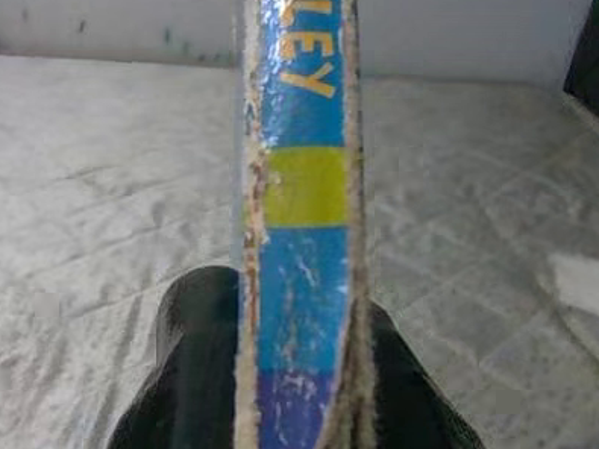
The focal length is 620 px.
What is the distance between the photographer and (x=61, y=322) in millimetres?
605

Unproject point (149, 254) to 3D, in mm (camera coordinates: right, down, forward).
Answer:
(-179, 35, 723)

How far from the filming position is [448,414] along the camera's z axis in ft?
0.24

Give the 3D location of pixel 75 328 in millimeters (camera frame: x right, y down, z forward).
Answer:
(-227, 105, 600)

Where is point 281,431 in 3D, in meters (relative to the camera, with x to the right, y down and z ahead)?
(-0.002, 0.020, 0.060)

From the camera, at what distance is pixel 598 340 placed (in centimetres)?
61.7

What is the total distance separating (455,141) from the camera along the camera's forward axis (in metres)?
1.10

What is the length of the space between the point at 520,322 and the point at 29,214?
0.60 metres

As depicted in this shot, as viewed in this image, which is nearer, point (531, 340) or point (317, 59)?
point (317, 59)

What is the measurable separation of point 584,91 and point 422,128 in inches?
14.94

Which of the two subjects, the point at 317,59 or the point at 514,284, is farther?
the point at 514,284

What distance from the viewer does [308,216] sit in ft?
0.20

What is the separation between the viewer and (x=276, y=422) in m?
0.06

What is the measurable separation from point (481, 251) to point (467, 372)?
0.23m

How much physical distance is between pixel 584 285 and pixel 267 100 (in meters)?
0.67

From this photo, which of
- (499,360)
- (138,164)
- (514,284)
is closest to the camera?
(499,360)

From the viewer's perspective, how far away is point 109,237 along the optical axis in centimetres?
74.3

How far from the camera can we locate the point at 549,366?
0.64 meters

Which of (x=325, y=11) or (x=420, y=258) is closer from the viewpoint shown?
(x=325, y=11)

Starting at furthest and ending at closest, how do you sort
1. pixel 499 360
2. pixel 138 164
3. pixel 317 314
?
pixel 138 164 → pixel 499 360 → pixel 317 314

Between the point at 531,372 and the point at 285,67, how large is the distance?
630mm

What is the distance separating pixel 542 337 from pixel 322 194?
0.68 m

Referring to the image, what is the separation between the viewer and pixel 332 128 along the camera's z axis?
0.06 m
